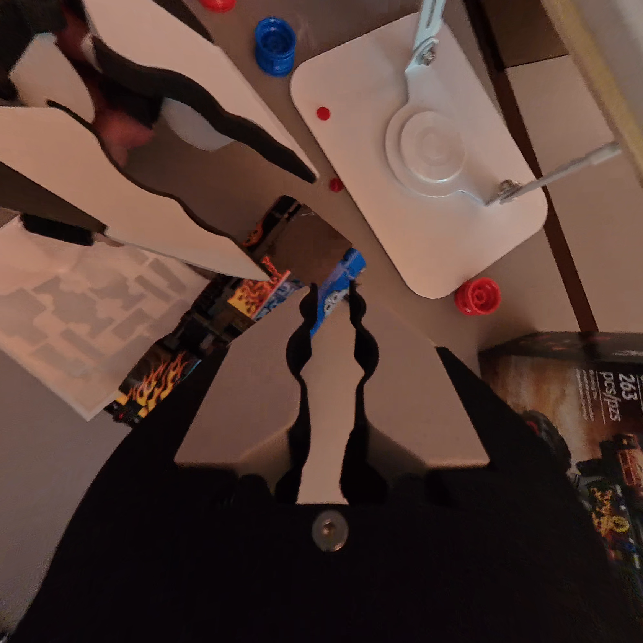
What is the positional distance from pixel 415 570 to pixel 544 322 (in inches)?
11.99

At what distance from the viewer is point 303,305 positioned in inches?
4.60

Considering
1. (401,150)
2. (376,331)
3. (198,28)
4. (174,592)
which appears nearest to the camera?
(174,592)

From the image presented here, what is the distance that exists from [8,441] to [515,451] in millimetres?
286

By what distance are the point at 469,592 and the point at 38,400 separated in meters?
0.267

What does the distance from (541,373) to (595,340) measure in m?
0.046

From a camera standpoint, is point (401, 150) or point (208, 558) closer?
point (208, 558)

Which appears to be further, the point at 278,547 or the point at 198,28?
the point at 198,28

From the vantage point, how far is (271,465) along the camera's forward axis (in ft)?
0.229

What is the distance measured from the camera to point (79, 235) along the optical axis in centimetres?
13.7

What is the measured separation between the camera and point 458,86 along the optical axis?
0.876ft

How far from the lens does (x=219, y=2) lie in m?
0.237

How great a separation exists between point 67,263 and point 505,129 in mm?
374

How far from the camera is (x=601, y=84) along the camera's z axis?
0.110m

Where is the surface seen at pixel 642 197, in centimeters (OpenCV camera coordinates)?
(33.5, -12.9, 30.3)

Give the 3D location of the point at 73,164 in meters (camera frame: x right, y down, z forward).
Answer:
(-0.083, -0.053, 0.108)

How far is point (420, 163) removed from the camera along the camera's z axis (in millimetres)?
253

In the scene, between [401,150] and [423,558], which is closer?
[423,558]

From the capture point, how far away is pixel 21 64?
0.110 m

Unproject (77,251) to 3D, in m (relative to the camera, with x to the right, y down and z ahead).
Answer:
(-0.167, -0.048, 0.220)

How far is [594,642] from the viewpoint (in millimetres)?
38

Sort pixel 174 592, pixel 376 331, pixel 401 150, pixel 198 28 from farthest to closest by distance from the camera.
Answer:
1. pixel 401 150
2. pixel 198 28
3. pixel 376 331
4. pixel 174 592

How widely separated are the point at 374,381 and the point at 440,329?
20.1 cm
